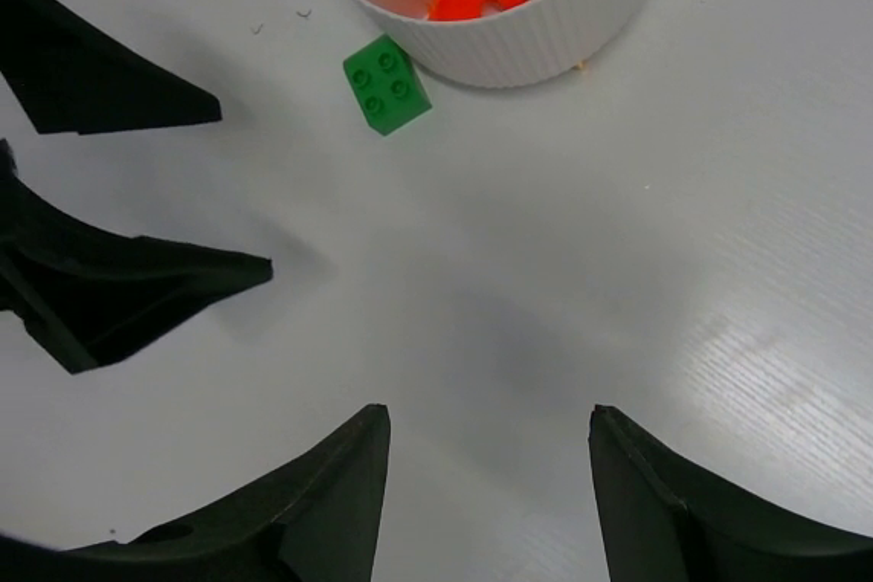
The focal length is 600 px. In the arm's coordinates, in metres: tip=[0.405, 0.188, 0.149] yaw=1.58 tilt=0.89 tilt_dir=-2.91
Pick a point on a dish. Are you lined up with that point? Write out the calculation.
Dish: pixel (611, 19)
Going straight down, the gripper lands at: (574, 373)
Offset right in the image ≈ 0.022 m
Offset up in the image ≈ 0.159 m
Image right, in the arm's axes = (cos(yaw), sin(yaw)) = (cos(1.58), sin(1.58)) = (-0.009, 1.000)
Image up, in the arm's axes = (-sin(yaw), cos(yaw)) = (-1.000, -0.009)
Move = offset right · image right + offset up · image up = 0.022 · (-0.009, 1.000) + 0.159 · (-1.000, -0.009) = (-0.159, 0.021) m
Target = tip + move = (0.405, 0.188) + (-0.159, 0.021) = (0.246, 0.209) m
Distance to move = √((-0.159)² + 0.021²) = 0.160 m
Lined up (within 0.02 m)? 0.160 ≥ 0.02, so no
